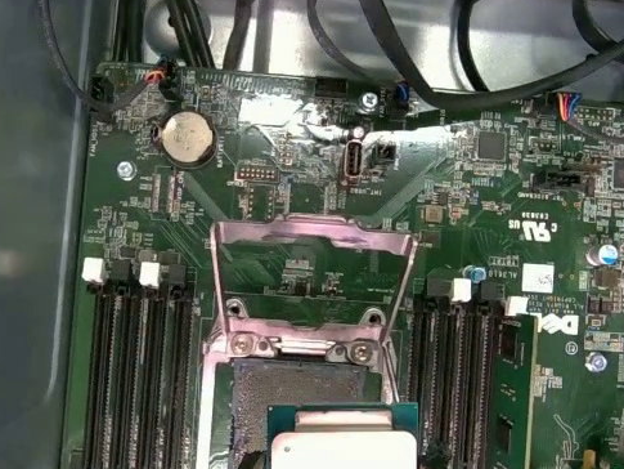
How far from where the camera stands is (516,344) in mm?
183

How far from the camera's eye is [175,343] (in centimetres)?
19.7

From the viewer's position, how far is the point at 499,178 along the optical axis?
0.21 m

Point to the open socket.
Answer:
(291, 401)

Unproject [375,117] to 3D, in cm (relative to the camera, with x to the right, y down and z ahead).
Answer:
(2.6, -4.7, 21.1)

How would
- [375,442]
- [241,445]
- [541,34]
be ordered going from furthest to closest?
[541,34]
[241,445]
[375,442]

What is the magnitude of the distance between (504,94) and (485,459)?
145mm

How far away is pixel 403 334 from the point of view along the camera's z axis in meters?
0.20

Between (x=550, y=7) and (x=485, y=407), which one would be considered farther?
(x=550, y=7)

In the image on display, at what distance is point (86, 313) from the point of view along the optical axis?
0.20 metres

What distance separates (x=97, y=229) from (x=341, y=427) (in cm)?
12.4

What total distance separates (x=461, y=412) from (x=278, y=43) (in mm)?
173

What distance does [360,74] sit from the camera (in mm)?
219

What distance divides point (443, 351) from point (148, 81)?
15.1 centimetres

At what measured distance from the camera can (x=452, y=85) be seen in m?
0.23

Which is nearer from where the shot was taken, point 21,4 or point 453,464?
point 21,4

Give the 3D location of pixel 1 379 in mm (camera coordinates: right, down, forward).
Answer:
(-98, 46, 157)

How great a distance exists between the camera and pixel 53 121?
183 mm
